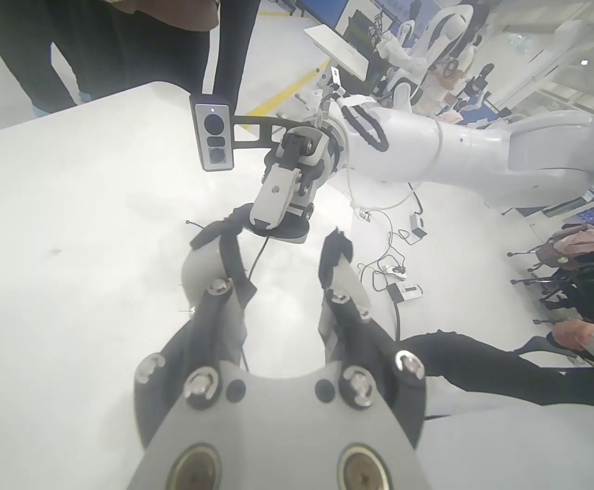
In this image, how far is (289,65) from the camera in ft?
9.401

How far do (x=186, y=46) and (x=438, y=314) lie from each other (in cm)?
210.5

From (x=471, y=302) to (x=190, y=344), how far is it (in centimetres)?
260.7

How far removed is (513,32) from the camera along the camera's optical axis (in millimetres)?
4032

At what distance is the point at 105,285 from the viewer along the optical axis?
26.1cm

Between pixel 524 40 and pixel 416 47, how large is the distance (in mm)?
4878

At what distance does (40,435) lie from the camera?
185 millimetres

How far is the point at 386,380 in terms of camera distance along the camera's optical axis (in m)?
0.068

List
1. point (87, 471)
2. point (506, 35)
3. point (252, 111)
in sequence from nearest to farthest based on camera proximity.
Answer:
point (87, 471) → point (252, 111) → point (506, 35)

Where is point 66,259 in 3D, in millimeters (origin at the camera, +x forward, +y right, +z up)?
(256, -271, -20)

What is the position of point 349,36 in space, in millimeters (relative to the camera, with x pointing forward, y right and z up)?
(2275, 704, 2269)

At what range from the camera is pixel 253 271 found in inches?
14.07

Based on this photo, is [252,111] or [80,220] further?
[252,111]

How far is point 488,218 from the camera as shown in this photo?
330.4cm

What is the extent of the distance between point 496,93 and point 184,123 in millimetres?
6642

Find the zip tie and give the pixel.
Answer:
[258, 259]

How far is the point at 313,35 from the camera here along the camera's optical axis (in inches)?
63.20

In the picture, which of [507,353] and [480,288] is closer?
[507,353]
